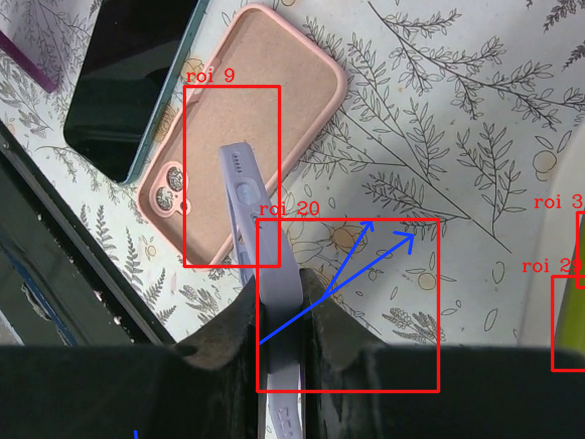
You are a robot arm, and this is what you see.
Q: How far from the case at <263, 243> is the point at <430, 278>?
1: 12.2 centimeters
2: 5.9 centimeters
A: 1
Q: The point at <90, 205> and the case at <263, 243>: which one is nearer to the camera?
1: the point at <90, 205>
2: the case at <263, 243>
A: 2
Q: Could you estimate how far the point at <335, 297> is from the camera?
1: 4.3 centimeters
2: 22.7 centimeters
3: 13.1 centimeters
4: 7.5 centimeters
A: 2
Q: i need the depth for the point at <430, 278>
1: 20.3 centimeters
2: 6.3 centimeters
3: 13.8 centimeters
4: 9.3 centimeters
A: 1
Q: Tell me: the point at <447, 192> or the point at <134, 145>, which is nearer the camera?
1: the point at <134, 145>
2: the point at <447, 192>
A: 2
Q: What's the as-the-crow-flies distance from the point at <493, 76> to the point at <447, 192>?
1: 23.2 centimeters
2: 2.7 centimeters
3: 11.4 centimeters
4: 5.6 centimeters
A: 4
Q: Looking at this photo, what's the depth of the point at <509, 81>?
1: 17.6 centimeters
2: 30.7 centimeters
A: 1
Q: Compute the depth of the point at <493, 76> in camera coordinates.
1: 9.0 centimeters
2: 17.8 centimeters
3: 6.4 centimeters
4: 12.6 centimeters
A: 2
